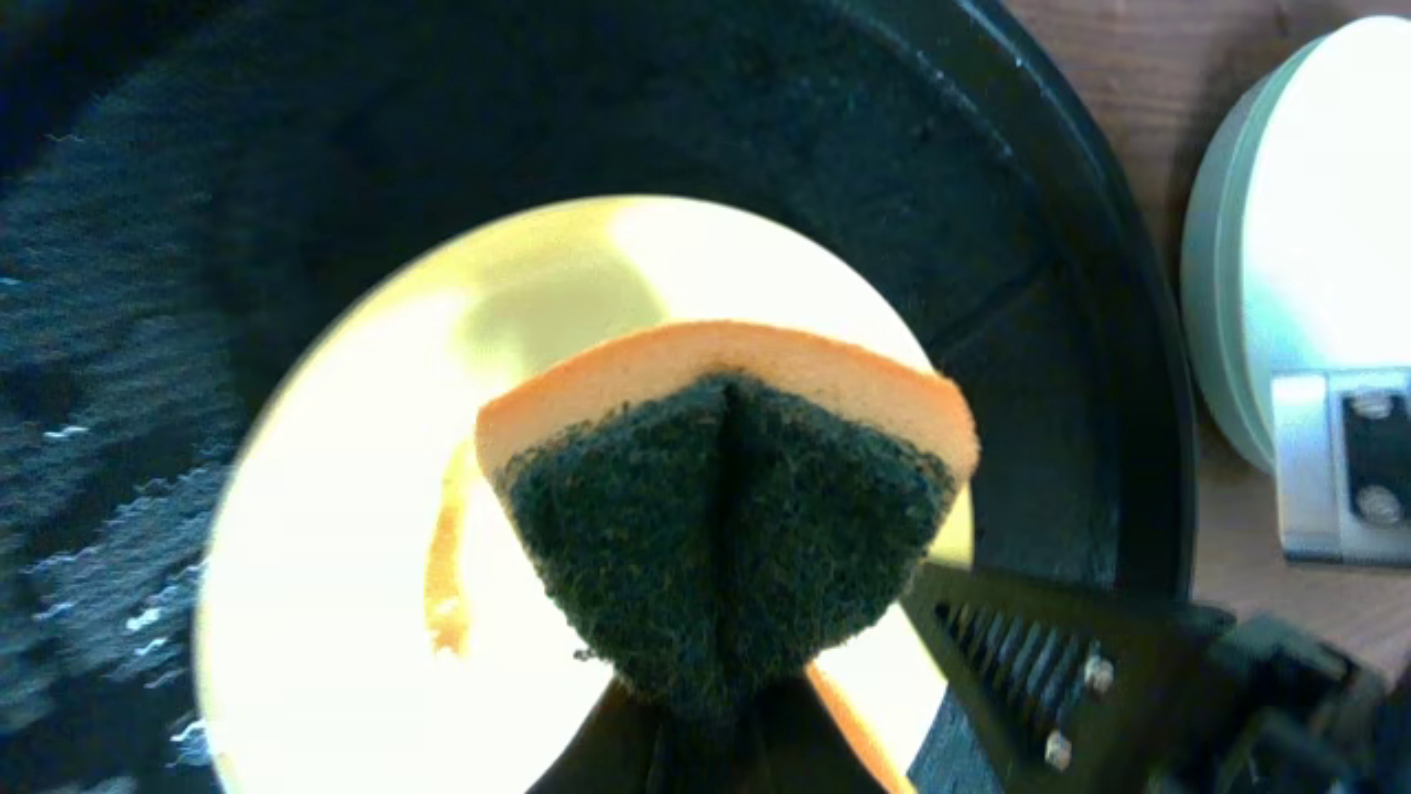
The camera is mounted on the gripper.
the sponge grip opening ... 3.9cm.
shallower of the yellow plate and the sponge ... The sponge.
